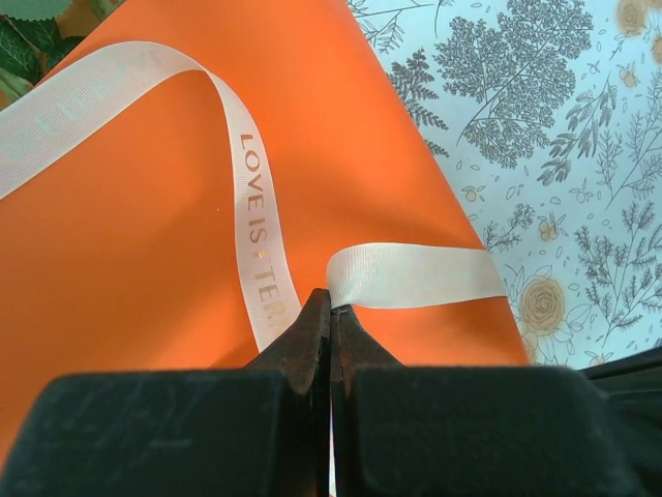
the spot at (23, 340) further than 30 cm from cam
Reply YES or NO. NO
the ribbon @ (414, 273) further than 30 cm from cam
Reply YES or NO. NO
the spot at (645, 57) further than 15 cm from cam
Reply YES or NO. YES
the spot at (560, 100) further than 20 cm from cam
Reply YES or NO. YES
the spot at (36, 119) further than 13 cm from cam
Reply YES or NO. YES
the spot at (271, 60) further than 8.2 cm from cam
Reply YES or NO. YES
